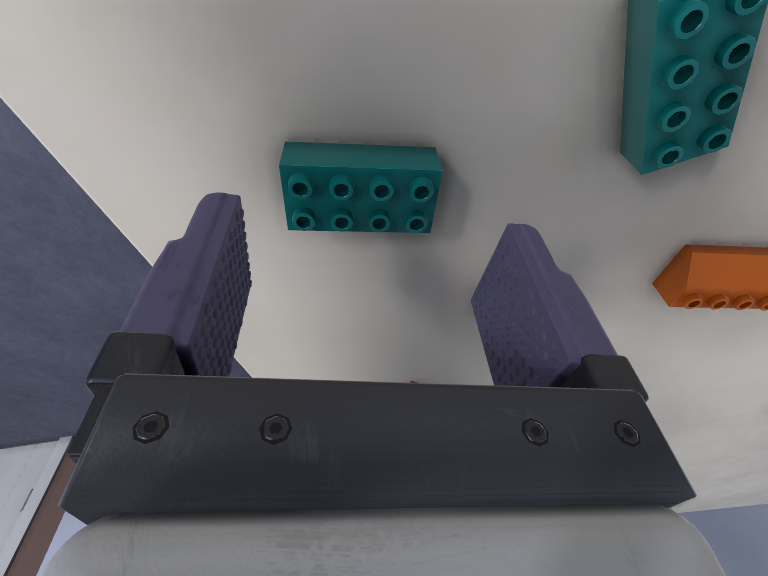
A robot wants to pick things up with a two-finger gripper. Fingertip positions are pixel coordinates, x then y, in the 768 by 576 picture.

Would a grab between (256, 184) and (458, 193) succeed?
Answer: Yes

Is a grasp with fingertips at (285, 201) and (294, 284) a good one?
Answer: No

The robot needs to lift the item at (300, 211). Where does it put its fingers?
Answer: [[264, 134], [443, 219]]

